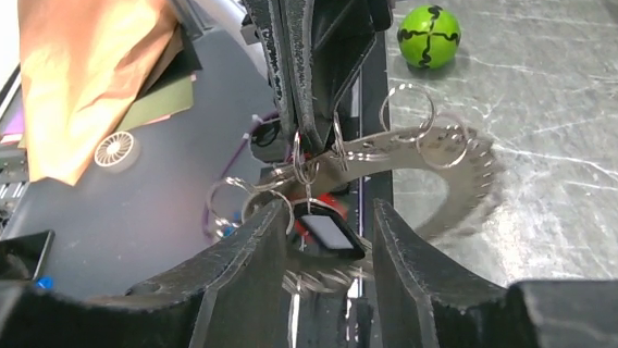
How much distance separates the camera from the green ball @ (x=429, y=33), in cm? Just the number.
53.3

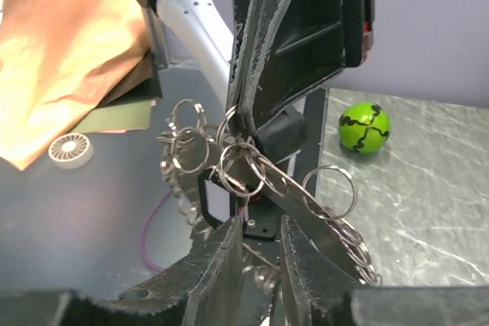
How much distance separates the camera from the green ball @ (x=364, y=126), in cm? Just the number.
56.5

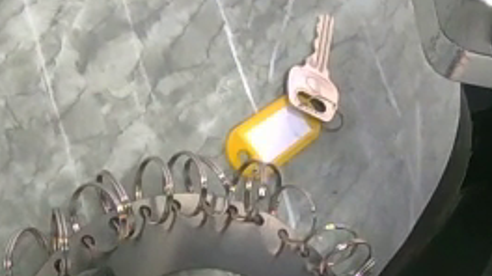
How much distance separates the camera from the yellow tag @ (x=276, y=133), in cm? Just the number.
29.0

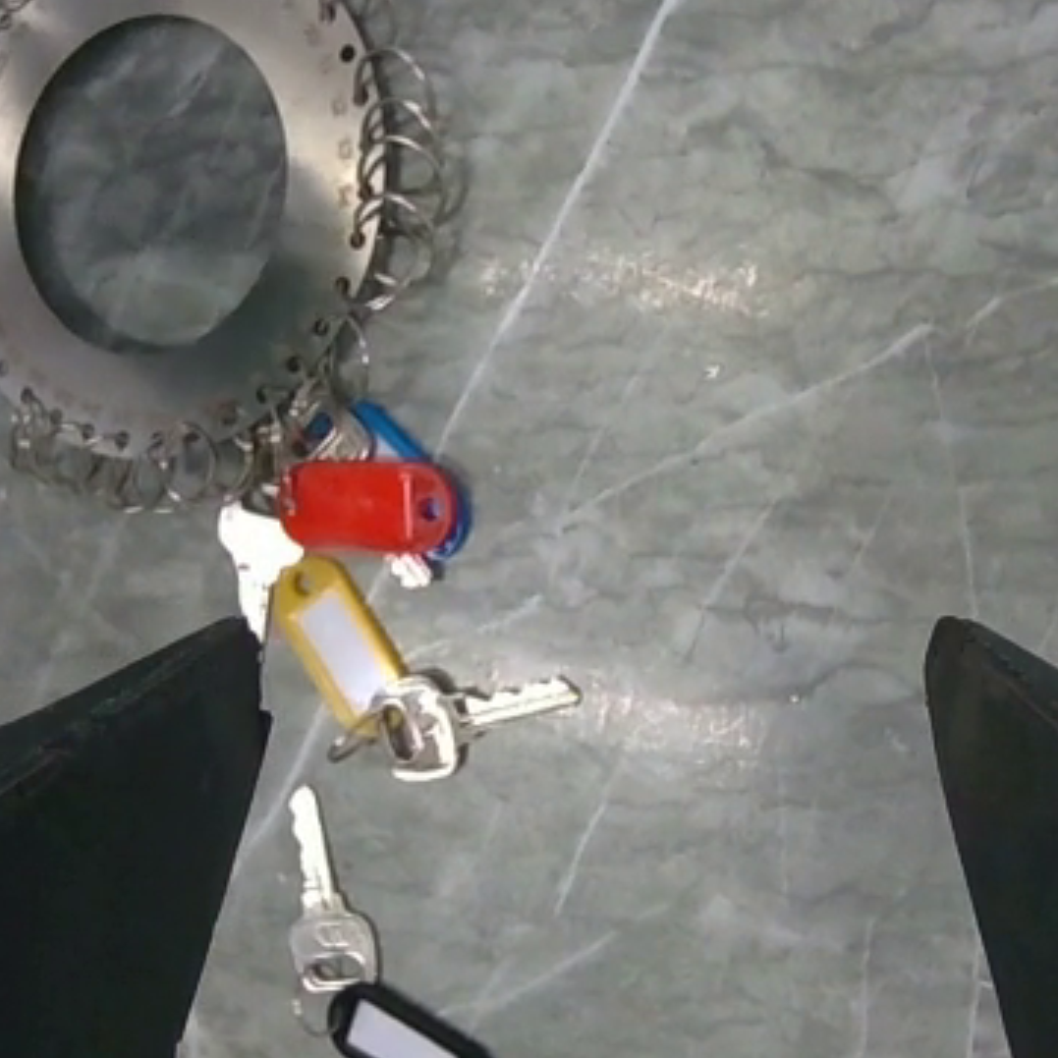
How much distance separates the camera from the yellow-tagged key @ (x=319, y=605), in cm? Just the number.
28.9

